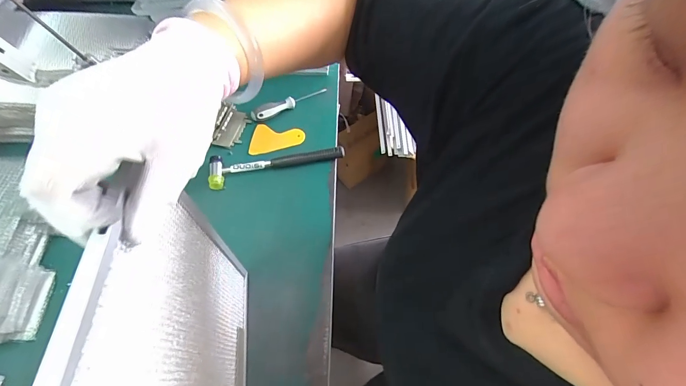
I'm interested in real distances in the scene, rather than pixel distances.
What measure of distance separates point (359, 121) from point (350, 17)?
967 mm

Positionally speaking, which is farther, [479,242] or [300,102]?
[300,102]

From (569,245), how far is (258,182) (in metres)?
0.578

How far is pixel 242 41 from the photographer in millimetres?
244

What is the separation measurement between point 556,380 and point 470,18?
252 mm

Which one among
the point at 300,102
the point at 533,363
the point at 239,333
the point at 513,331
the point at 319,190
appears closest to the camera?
the point at 533,363

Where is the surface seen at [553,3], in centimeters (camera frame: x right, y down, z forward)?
(14.0, -12.7, 22.8)

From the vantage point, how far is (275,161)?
61.8 centimetres

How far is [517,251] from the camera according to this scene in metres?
0.236

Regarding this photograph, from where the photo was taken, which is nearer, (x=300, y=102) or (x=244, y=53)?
(x=244, y=53)

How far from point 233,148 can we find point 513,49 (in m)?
0.527

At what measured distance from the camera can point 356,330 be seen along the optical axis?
27.65 inches

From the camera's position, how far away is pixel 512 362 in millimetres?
225

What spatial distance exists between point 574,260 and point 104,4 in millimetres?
1198

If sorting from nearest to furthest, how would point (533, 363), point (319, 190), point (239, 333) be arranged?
point (533, 363) → point (239, 333) → point (319, 190)

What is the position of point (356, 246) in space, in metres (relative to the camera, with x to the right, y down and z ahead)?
(0.030, 0.115, 0.737)

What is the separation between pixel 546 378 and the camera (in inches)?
8.25

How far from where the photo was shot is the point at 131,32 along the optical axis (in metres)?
0.702

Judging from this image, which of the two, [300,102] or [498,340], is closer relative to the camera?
[498,340]

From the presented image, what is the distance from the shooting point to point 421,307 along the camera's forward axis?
0.296 m

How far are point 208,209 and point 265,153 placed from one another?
145mm

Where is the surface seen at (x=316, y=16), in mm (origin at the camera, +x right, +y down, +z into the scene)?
(-27, -182, 352)

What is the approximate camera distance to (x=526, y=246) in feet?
0.758
